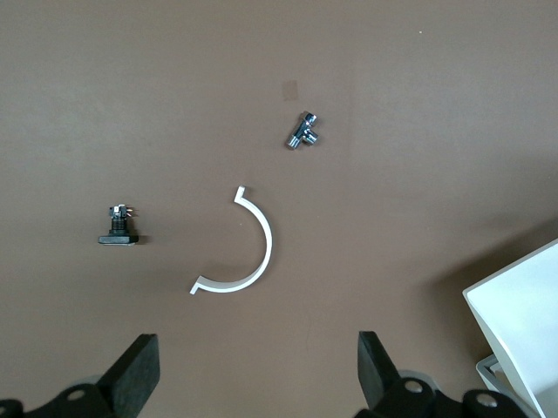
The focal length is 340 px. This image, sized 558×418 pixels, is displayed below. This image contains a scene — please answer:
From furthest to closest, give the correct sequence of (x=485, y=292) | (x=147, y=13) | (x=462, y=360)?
(x=462, y=360), (x=485, y=292), (x=147, y=13)

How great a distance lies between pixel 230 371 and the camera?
59.2 centimetres

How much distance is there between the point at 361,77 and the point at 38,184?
1.778ft

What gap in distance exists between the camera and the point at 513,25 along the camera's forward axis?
0.504m

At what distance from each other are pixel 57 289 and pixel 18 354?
14.3cm

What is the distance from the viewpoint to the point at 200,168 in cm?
53.9

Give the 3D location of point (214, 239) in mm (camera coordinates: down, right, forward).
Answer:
(43, -110, 556)

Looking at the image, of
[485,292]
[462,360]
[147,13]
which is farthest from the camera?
[462,360]

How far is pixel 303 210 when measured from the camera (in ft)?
1.799

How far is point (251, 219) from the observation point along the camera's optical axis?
1.807 feet

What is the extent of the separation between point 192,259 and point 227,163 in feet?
0.557

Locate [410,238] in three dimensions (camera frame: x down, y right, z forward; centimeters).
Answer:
(4.2, 21.1, 55.5)

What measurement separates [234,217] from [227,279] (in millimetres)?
106

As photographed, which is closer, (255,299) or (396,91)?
(396,91)

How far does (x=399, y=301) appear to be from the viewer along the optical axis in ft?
1.875

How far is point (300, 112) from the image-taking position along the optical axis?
525 mm

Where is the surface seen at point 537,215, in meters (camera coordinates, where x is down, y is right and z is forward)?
(0.004, 0.418, 0.548)

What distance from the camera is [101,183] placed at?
0.543 meters

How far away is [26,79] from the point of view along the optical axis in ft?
1.703

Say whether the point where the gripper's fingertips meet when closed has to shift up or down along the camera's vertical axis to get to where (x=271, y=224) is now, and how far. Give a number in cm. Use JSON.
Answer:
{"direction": "up", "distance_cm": 4.4}

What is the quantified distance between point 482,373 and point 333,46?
1.918ft

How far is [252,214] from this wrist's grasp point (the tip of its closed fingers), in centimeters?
39.2

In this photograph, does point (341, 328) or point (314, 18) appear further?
point (341, 328)

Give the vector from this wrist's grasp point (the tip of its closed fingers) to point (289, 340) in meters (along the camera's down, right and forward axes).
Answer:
(0.160, 0.024, 0.419)

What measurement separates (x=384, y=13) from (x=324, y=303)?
1.528 feet

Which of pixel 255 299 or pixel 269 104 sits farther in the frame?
pixel 255 299

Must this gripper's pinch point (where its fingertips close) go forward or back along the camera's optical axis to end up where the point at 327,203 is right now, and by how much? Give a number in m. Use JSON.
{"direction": "forward", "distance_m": 0.382}
